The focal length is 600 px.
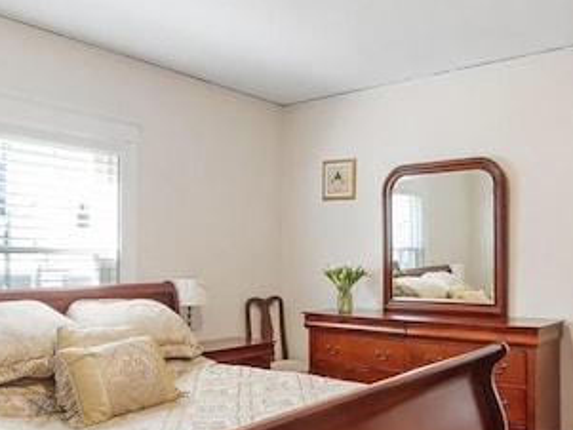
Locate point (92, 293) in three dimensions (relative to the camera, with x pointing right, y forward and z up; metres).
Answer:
(-1.06, 3.57, -0.45)

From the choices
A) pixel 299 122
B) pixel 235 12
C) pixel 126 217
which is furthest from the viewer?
pixel 299 122

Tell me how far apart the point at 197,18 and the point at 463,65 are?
5.48 feet

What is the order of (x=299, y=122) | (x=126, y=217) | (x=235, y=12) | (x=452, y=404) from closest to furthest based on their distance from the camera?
(x=452, y=404)
(x=235, y=12)
(x=126, y=217)
(x=299, y=122)

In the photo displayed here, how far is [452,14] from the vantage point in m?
3.05

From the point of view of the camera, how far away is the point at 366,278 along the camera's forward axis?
4356 mm

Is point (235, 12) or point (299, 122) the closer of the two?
point (235, 12)

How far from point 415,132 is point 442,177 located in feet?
1.32

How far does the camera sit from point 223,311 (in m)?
4.44

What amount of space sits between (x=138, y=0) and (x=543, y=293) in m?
2.74

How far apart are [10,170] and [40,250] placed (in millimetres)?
450

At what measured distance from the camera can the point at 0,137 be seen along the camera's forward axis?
346 centimetres

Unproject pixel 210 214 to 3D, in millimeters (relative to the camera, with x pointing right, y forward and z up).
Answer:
(-509, 4395, -2)

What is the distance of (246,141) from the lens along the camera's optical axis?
4703mm

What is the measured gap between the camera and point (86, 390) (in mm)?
2480

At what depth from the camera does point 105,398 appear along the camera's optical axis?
2.48 metres

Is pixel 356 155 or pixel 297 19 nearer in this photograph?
pixel 297 19

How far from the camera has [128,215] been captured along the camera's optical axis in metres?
3.93

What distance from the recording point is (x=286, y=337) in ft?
15.7

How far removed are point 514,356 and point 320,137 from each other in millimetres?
2331

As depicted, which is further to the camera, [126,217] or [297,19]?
[126,217]

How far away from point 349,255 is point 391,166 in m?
0.75

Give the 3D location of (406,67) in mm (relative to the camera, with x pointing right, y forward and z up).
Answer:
(804, 3922, 969)
